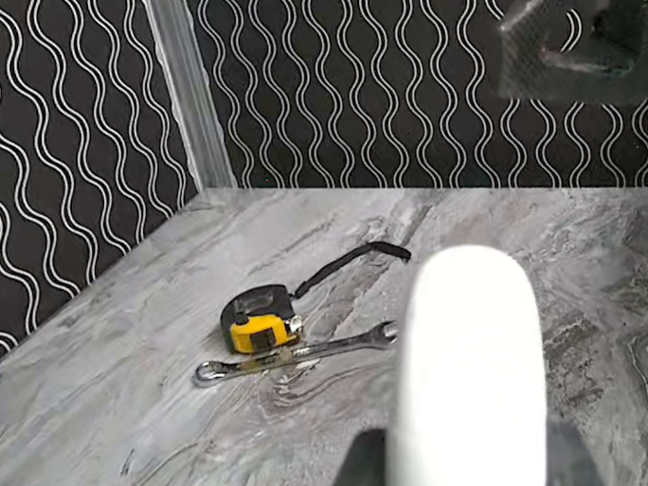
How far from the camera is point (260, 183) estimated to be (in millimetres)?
1036

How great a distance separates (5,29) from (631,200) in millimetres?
716

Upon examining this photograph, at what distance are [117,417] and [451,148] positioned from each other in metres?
0.464

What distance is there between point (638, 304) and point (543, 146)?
27.7cm

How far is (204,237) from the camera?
2.851 feet

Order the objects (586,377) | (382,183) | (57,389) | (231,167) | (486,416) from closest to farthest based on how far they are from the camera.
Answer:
1. (486,416)
2. (586,377)
3. (57,389)
4. (382,183)
5. (231,167)

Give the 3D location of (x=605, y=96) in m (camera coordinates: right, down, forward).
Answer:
(0.073, -0.035, 0.152)

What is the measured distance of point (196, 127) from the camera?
3.275 ft

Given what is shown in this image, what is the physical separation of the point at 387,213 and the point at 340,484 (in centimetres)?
72.0

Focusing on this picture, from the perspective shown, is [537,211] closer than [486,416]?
No

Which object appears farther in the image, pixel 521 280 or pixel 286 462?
pixel 286 462

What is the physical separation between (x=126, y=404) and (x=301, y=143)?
43.0cm

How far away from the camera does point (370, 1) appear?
0.780 metres

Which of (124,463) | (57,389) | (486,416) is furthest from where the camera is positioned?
(57,389)

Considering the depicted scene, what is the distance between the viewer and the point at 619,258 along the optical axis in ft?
1.995

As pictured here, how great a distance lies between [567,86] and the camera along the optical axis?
14.1 cm

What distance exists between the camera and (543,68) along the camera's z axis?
132 mm

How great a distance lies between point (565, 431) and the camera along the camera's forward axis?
0.087 m

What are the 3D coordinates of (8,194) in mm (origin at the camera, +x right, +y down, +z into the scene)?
(-324, -58, 783)

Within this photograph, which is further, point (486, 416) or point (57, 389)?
point (57, 389)

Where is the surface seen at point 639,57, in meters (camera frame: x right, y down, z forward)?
(0.085, -0.046, 0.155)

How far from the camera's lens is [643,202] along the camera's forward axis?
2.217 ft

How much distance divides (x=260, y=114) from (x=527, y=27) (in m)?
0.859
